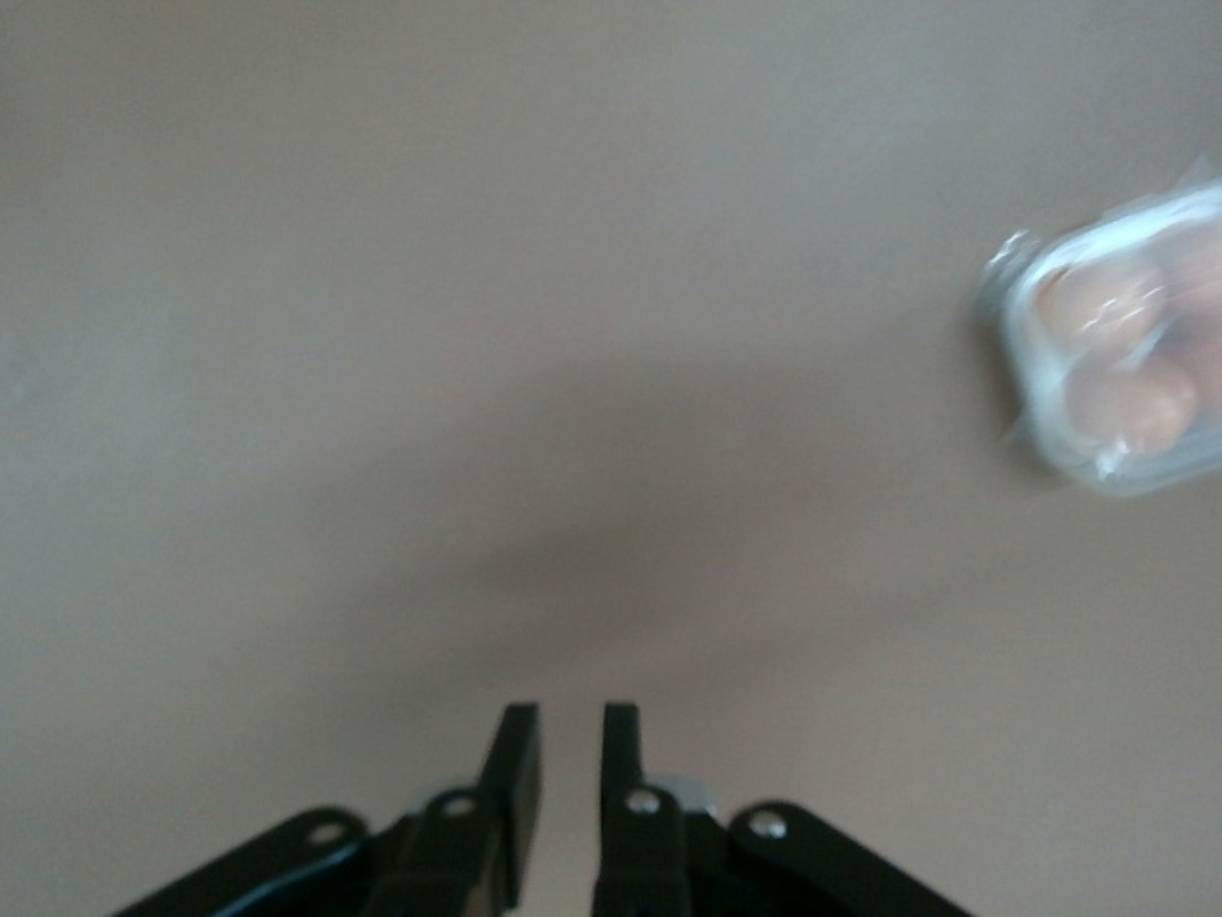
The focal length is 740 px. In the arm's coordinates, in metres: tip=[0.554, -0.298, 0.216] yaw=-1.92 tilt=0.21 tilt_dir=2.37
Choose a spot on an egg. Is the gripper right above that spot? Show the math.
Egg: pixel (1131, 411)
Where the gripper would land: (633, 470)
Offset right in the picture ~ 0.222 m
Offset up in the picture ~ 0.034 m
Picture right, in the arm's axes = (cos(yaw), sin(yaw)) = (cos(-1.92), sin(-1.92)) = (-0.342, -0.940)
Picture up, in the arm's axes = (-sin(yaw), cos(yaw)) = (0.940, -0.342)
Move = offset right * picture right + offset up * picture up = 0.222 * (-0.342, -0.940) + 0.034 * (0.940, -0.342) = (-0.044, -0.220) m
New position = tip + move = (0.554, -0.298) + (-0.044, -0.220) = (0.510, -0.518) m
Length of the move = sqrt((-0.044)**2 + (-0.220)**2) = 0.224 m
Lined up (within 0.02 m)? 0.224 >= 0.02, so no
